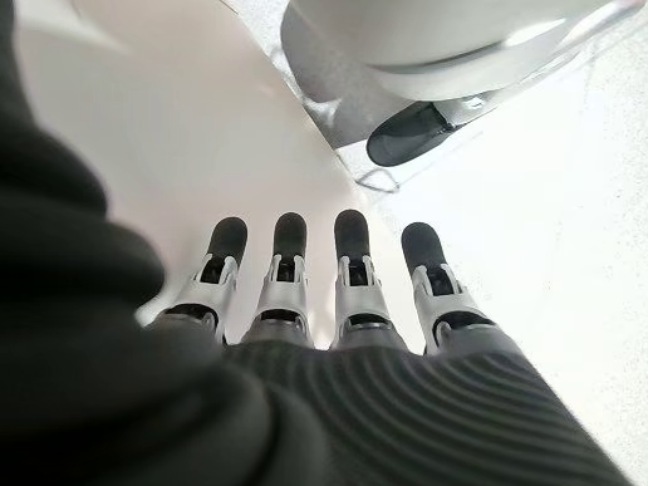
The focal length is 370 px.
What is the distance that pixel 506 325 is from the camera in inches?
21.92

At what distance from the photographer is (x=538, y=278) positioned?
535 millimetres

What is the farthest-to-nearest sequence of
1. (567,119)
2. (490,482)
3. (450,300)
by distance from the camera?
(567,119) → (450,300) → (490,482)

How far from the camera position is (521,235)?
527mm

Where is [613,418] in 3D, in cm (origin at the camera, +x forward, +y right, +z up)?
(54.8, 39.3, -24.0)

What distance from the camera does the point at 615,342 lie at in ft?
1.746

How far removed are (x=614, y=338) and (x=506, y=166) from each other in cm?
26.9

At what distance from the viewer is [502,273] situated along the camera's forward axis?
542 mm

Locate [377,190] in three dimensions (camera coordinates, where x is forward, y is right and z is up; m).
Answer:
(0.546, 0.076, 0.077)

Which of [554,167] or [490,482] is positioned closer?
[490,482]

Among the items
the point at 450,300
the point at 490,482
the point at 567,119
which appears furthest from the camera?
the point at 567,119

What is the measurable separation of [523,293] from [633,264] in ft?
0.428

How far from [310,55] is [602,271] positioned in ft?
1.581

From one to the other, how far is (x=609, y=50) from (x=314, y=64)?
1.171ft

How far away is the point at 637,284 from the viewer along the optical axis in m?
0.514

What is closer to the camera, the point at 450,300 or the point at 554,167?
the point at 450,300

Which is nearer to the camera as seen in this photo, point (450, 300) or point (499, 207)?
point (450, 300)

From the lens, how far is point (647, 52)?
461mm

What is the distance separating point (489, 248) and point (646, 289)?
192mm

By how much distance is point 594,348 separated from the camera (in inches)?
21.25

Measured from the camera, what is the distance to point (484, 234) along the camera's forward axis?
53.5 cm

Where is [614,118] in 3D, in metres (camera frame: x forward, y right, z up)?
(0.481, 0.350, 0.151)

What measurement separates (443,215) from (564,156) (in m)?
0.158
